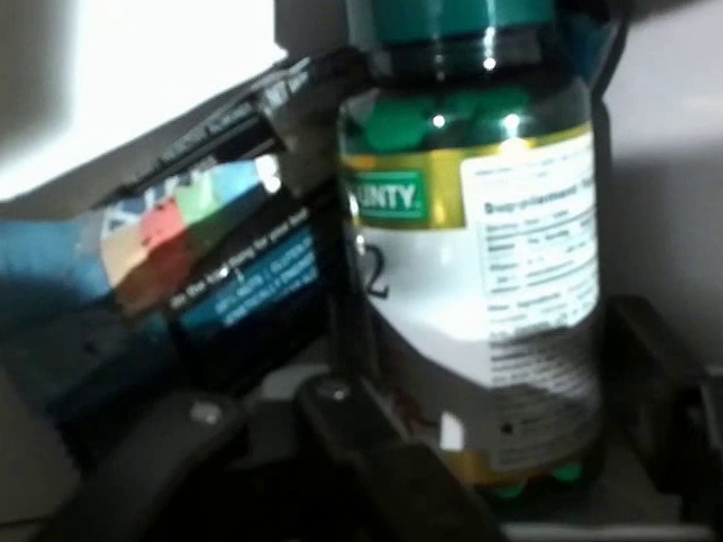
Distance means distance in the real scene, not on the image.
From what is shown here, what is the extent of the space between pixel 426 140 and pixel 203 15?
70mm

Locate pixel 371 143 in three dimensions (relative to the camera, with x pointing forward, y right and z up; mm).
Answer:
(147, 2, 23)

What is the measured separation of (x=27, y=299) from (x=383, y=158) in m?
0.080

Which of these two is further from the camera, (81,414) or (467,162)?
(81,414)

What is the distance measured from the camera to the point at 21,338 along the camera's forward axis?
16.9cm

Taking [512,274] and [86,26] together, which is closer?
[512,274]

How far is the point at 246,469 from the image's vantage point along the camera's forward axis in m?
0.114

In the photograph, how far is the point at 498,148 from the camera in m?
0.141

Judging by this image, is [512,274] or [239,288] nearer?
[512,274]

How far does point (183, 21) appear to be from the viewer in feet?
0.597

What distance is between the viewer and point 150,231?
0.174 metres

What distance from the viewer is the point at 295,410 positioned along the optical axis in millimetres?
124

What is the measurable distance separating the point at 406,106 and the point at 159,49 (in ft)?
0.219

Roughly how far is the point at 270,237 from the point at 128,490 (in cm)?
8.1

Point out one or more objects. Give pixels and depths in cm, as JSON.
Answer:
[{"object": "bottle", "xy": [473, 228], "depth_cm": 14.4}]

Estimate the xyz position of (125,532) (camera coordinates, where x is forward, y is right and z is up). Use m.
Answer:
(0.093, -0.026, -0.029)

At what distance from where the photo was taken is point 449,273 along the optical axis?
14.7 centimetres

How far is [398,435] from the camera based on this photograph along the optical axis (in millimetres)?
115
